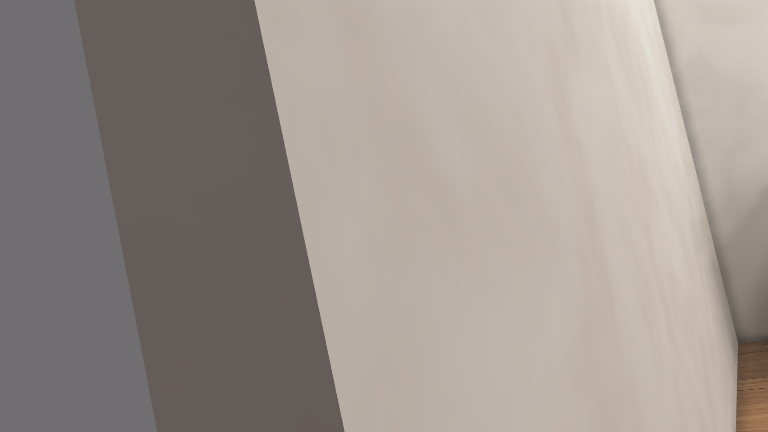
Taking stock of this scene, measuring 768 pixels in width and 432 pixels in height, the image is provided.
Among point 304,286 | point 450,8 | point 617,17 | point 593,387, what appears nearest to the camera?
point 304,286

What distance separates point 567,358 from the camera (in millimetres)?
572

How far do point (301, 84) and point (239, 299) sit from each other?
3.76 inches

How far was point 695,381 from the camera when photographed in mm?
1297

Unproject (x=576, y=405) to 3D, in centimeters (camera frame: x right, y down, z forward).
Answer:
(15.6, 15.3, 56.5)

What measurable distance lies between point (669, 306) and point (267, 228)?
1.079 meters

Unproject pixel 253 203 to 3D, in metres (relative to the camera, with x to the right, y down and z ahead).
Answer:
(-0.054, -0.005, 0.288)

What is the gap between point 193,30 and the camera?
0.298m

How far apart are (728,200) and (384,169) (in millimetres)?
2820

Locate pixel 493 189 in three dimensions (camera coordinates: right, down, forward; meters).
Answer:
(0.078, -0.019, 0.500)

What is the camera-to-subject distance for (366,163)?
1.107 feet

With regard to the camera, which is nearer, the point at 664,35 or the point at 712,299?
the point at 712,299

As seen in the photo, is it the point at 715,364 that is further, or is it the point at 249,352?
the point at 715,364

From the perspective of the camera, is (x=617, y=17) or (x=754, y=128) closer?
(x=617, y=17)

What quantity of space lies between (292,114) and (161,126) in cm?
6.4

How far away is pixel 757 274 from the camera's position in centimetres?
277.3

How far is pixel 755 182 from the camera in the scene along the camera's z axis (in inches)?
108.74

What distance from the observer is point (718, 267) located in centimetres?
277.8

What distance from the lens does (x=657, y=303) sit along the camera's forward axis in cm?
108.8

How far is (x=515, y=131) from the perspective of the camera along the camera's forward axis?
23.02 inches

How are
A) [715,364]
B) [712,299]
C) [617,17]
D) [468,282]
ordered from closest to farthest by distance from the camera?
[468,282], [617,17], [715,364], [712,299]

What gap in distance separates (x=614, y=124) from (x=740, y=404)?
4.399 ft

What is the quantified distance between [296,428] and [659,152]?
5.118 ft
